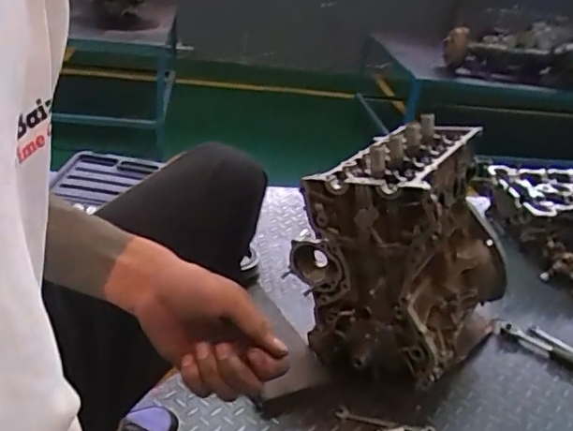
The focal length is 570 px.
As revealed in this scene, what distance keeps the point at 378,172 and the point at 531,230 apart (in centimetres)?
67.4

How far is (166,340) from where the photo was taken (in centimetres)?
45.3

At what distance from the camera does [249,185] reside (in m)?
0.679

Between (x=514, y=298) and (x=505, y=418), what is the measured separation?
38.3cm

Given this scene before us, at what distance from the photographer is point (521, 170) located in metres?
1.669

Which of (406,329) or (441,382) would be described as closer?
(406,329)

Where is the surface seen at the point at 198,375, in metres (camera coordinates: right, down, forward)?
(-0.068, 0.122, 0.434)

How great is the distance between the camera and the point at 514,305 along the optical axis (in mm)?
1296

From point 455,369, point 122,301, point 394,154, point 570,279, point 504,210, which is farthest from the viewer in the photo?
point 504,210

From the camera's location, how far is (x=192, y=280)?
0.442 m

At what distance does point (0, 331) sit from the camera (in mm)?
273

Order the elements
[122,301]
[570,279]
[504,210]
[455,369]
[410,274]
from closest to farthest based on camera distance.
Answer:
[122,301] < [410,274] < [455,369] < [570,279] < [504,210]

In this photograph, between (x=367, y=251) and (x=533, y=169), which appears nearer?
(x=367, y=251)

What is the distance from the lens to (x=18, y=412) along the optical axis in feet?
0.958

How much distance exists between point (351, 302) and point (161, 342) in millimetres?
625

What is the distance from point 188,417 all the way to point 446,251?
55.4 cm

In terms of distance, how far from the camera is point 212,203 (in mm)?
638

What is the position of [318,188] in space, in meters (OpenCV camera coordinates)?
(0.055, -0.046, 0.969)

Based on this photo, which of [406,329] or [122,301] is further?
[406,329]

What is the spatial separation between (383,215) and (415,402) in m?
0.361

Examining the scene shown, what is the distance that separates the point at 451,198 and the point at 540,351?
0.396 m

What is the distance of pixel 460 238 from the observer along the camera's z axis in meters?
1.115

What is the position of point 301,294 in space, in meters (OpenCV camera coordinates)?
(0.035, 0.188, 1.352)
